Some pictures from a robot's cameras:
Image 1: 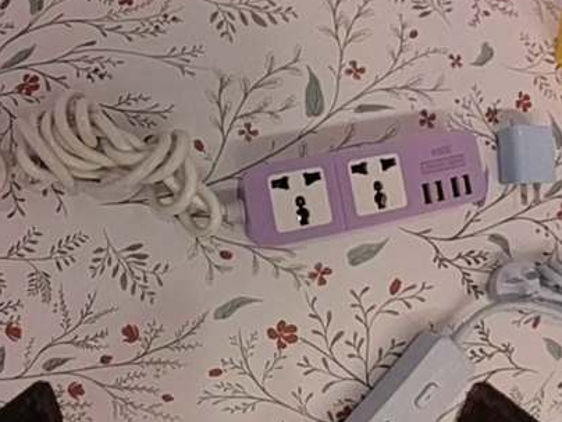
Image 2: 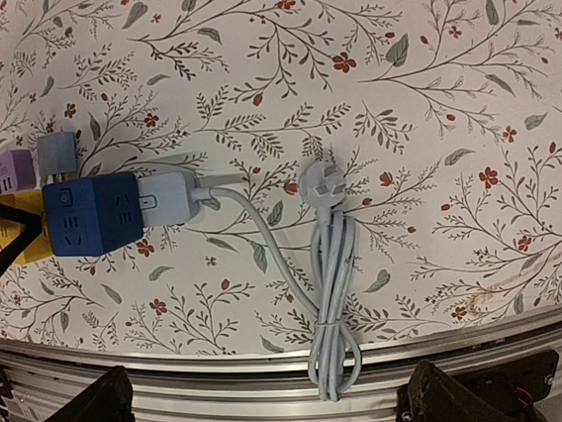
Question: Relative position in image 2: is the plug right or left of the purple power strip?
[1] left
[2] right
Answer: 2

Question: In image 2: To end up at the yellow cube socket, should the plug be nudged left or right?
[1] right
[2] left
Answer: 2

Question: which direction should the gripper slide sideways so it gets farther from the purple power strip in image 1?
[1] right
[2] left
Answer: 2

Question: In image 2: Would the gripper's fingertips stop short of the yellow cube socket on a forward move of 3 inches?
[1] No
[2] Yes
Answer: 2

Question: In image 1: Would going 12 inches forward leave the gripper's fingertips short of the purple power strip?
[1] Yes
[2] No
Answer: 2

